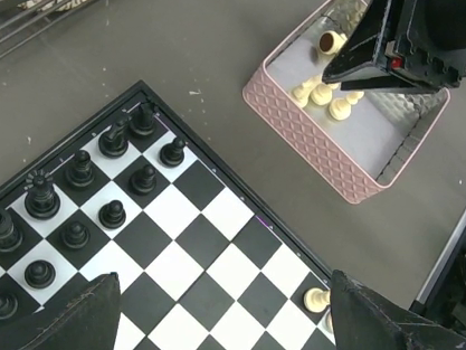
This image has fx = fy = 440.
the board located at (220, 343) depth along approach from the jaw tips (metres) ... 0.074
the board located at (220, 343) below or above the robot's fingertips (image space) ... below
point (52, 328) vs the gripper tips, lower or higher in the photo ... lower
